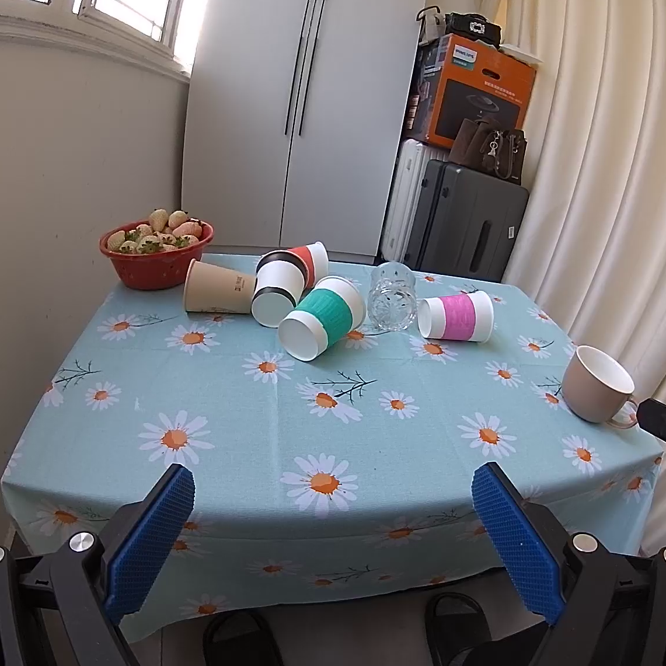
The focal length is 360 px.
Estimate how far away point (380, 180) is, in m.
1.58
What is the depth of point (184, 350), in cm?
38.8
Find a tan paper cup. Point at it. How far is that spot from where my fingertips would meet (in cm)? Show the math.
Where the fingertips would meet: at (335, 462), depth ~ 13.1 cm
Tan paper cup: at (212, 288), depth ~ 42.2 cm
Forward = object depth - fingertip depth = 42.2 - 13.1 = 29.1 cm
Right of the fingertips ~ -15.3 cm
Down from the fingertips ~ -13.5 cm
Straight-line distance = sqrt(forward**2 + right**2 + down**2) = sqrt(29.1**2 + (-15.3)**2 + (-13.5)**2) = 35.5 cm
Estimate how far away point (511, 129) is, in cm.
116.6
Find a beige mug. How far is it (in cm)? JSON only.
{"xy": [597, 385], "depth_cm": 35.4}
